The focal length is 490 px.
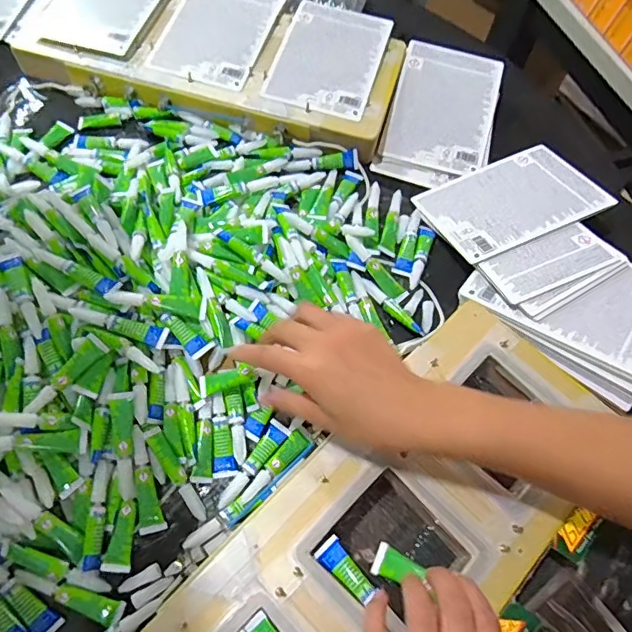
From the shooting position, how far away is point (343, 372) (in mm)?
328

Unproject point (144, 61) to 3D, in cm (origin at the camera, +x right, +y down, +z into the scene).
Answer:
(-19.1, -28.2, 55.9)

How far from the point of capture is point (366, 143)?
54.3 centimetres

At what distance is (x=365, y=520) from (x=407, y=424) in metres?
0.117

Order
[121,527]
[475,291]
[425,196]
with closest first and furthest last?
[121,527] < [475,291] < [425,196]

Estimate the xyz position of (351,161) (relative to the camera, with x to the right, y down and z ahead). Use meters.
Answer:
(0.039, -0.168, 0.550)

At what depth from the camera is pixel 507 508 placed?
14.64 inches

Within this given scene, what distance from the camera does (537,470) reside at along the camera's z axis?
319 millimetres

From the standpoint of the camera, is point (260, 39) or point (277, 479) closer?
point (277, 479)

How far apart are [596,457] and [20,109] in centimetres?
64.9

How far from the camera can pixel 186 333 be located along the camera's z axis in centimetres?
42.1

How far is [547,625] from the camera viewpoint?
368 mm

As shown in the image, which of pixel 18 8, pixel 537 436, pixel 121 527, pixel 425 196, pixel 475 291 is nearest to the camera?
pixel 537 436

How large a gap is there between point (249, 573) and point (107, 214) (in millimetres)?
339

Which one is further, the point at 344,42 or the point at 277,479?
the point at 344,42

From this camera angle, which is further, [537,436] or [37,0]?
[37,0]

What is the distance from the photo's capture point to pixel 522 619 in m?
0.337

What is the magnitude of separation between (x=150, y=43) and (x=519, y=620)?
655 millimetres

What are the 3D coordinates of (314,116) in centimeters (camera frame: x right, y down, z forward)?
(-0.2, -21.4, 54.4)

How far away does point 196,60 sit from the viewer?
1.853 feet

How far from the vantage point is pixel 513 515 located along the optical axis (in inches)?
14.56

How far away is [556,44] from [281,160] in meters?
0.500

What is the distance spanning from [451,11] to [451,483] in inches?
54.93
